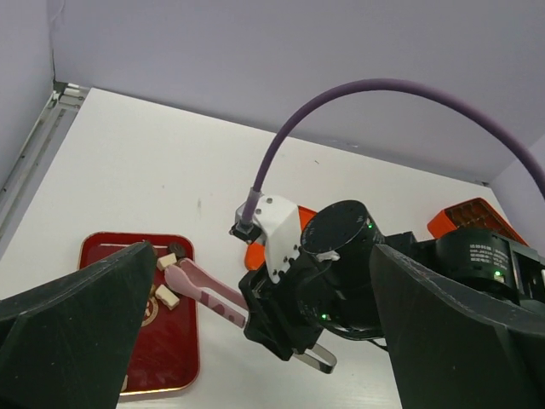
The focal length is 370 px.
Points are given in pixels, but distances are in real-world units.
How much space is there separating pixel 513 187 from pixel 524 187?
0.034m

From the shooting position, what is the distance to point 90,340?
9.8cm

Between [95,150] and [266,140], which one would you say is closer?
[95,150]

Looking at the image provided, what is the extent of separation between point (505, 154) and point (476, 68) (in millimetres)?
338

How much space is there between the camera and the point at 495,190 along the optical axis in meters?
1.106

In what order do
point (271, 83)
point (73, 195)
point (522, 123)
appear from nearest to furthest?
point (73, 195), point (271, 83), point (522, 123)

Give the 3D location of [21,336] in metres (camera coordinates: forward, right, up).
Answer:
(0.071, -0.049, -0.026)

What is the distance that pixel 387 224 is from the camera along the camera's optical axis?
2.729 feet

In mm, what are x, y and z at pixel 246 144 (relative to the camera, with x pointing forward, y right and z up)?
(850, -60, 137)

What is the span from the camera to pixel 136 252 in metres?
0.131

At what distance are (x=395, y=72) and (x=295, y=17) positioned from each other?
10.33 inches

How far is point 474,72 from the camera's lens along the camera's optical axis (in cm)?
82.9

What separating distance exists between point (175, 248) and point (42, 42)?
477 mm

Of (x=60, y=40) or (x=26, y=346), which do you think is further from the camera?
(x=60, y=40)

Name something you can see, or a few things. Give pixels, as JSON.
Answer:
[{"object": "cream chunk", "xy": [167, 261]}]

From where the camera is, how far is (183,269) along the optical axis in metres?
0.451

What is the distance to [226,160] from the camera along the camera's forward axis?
0.796 metres

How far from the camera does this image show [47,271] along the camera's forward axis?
53.2cm
